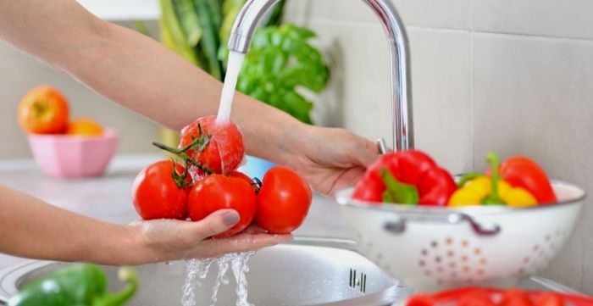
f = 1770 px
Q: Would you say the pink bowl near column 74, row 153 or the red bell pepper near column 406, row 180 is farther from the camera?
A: The pink bowl is deeper.
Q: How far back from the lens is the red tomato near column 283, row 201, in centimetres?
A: That's 194.6 cm.
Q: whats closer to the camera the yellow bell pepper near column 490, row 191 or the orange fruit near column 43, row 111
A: The closer one is the yellow bell pepper.
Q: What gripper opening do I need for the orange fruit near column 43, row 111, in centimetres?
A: Something like 7.9 cm.
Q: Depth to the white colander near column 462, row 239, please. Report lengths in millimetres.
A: Roughly 1508 mm.
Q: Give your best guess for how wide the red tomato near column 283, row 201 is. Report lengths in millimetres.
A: 58 mm or so.
